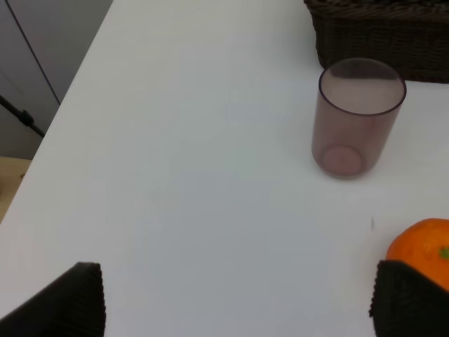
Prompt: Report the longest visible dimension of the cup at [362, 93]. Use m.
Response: 0.102

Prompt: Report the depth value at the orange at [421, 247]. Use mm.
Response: 288

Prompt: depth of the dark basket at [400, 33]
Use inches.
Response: 15.1

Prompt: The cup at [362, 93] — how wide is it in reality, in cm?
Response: 6.0

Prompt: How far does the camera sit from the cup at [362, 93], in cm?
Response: 36.5

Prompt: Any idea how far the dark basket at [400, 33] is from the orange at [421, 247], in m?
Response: 0.201

